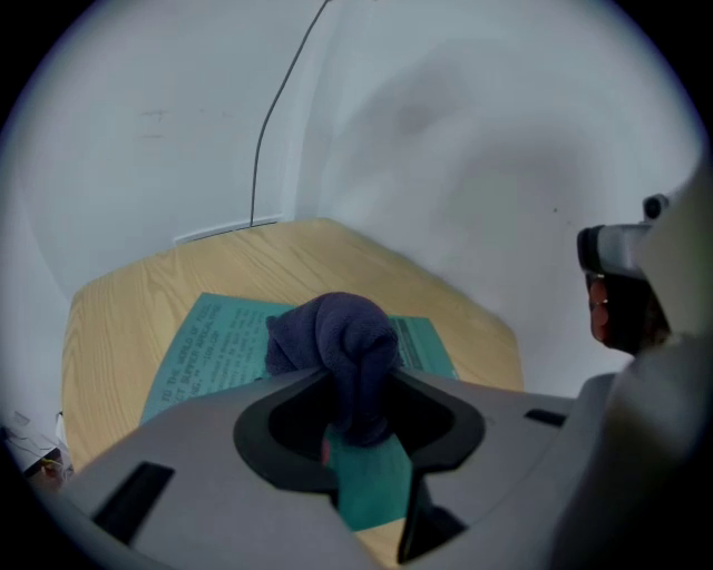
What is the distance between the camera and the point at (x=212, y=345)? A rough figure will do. 10 cm.
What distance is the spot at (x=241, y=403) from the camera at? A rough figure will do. 5 cm.
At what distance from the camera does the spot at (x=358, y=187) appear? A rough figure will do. 44 cm.
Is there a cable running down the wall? Yes, there is
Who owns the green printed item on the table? Can't tell from the photo
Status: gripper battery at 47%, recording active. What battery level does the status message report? The gripper battery is at 47%.
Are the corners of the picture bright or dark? Dark, nearly black
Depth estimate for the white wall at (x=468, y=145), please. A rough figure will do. 25 cm.
